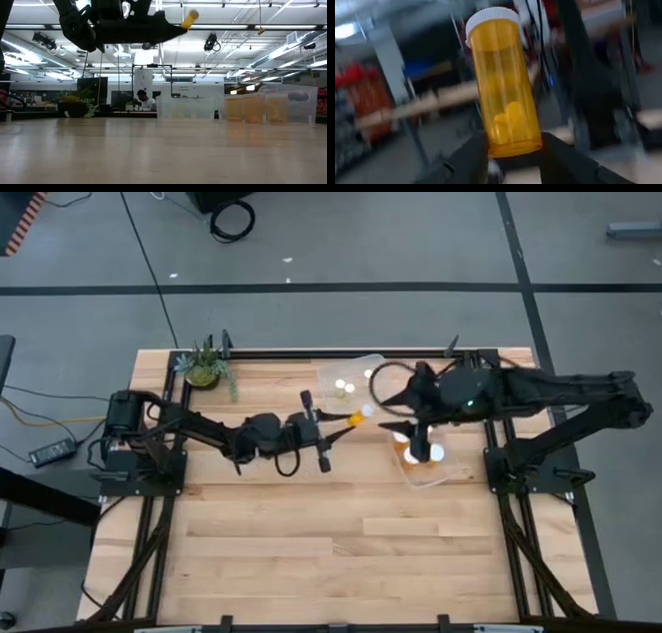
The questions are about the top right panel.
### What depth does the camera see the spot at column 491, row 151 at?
0.3 feet.

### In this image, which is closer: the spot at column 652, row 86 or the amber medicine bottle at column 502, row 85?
The amber medicine bottle at column 502, row 85.

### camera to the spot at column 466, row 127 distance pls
11.7 feet.

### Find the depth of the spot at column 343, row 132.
11.7 feet.

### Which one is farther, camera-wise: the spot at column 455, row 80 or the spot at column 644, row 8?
The spot at column 644, row 8.

